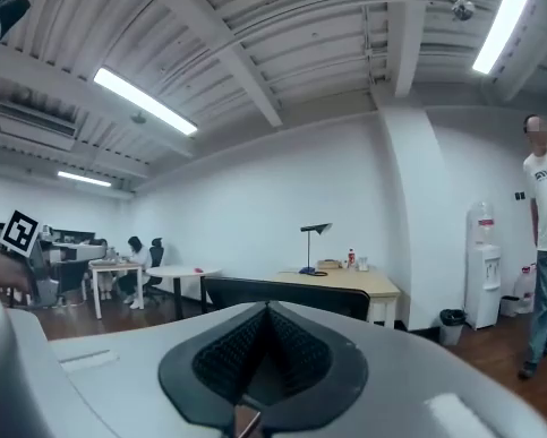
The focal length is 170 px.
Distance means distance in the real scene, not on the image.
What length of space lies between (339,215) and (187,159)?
2.960 m

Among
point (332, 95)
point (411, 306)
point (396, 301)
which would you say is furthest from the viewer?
point (332, 95)

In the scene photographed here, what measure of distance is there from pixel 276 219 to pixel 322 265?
84.5 cm

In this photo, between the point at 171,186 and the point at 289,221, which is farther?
the point at 171,186

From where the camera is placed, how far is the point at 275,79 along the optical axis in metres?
1.766

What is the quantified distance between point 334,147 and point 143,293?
3.999 meters

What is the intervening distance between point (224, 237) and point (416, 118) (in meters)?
3.037

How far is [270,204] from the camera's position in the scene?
2.343 meters

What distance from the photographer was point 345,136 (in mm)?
2002

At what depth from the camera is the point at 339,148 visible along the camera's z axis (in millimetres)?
2027

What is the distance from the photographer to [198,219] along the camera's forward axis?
2869 millimetres

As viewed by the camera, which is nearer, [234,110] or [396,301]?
[396,301]

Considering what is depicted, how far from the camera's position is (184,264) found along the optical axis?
2947 millimetres

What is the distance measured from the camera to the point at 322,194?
2076 millimetres

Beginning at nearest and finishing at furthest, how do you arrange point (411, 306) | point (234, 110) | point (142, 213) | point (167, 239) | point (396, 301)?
1. point (411, 306)
2. point (396, 301)
3. point (234, 110)
4. point (167, 239)
5. point (142, 213)

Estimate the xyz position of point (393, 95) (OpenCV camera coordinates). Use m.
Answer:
(1.485, -1.513, 1.572)

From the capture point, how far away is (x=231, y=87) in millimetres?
1866

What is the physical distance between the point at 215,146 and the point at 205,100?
853 mm

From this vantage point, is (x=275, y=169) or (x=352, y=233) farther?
(x=275, y=169)

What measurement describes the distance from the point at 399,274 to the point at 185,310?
3.063m

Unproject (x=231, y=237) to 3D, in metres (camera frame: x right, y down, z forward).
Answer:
(-0.641, 0.278, 2.553)

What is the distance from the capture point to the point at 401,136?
5.030 feet

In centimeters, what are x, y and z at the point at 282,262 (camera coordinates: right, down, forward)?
(12.1, 56.8, 220.5)
